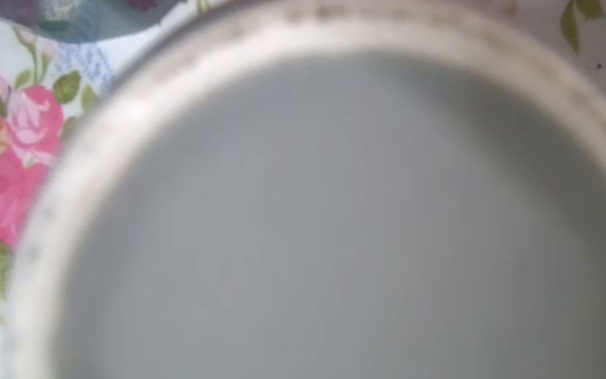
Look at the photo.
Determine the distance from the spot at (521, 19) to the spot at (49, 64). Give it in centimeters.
I get 12.6 centimeters.

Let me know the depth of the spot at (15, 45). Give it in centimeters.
Roughly 14.2 centimeters.

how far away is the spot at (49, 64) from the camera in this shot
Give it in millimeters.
Somewhere near 142 millimeters.

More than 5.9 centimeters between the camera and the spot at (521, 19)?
Yes

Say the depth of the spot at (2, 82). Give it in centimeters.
It's roughly 14.3 centimeters from the lens.

